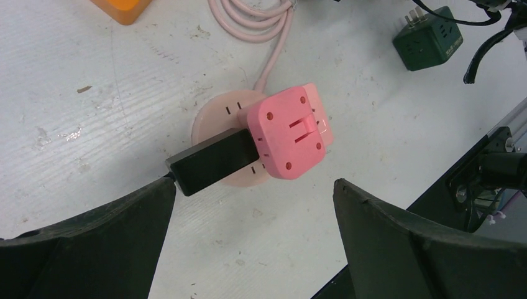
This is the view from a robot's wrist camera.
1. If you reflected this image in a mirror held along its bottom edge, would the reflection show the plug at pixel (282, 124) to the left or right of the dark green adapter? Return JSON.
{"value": "left"}
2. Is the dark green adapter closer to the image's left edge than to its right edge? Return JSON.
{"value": "no"}
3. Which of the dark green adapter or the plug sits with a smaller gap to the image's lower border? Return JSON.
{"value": "the plug"}
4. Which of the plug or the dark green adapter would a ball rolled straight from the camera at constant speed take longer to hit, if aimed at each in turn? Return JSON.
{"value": "the dark green adapter"}
